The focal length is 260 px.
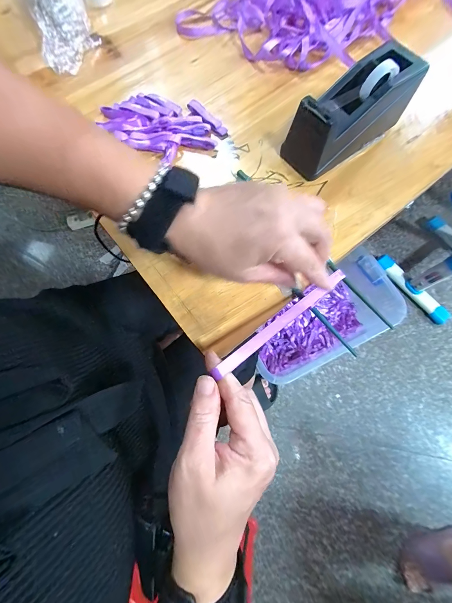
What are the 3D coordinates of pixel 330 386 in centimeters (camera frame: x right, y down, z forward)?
(37.4, 30.4, 91.9)

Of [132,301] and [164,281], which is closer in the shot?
[164,281]

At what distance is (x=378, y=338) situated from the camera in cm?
97.2

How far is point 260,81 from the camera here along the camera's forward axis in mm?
362

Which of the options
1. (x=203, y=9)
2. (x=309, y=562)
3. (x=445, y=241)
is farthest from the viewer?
(x=445, y=241)

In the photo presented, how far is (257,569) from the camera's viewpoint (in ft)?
2.497

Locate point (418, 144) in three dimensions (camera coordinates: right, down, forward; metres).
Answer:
(0.246, -0.201, 0.327)

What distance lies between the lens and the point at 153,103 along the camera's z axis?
33.8 centimetres

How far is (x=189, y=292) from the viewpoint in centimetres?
26.9

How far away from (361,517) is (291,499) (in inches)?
8.45

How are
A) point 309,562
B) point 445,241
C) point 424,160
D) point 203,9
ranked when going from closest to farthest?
point 424,160
point 203,9
point 309,562
point 445,241

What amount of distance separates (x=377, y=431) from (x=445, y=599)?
0.443m

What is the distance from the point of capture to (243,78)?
36.6cm

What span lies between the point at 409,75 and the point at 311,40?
0.559 ft

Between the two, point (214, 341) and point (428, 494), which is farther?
point (428, 494)

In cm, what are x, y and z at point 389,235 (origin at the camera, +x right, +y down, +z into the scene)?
(70.9, -28.8, 111.2)

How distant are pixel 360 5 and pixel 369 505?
3.896 ft

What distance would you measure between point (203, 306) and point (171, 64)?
0.380 m

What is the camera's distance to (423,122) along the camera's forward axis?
1.104 ft

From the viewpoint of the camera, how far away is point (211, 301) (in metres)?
0.266

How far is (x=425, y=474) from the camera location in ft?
2.721

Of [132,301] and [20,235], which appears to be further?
[20,235]

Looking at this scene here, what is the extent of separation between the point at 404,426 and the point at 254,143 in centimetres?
100.0
